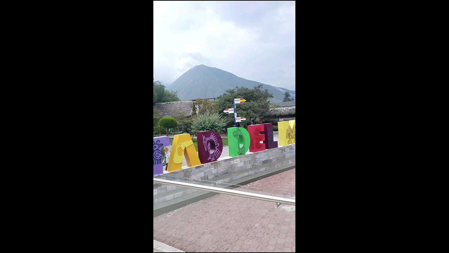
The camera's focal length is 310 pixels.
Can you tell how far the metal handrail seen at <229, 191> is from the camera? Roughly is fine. about 5.12 metres
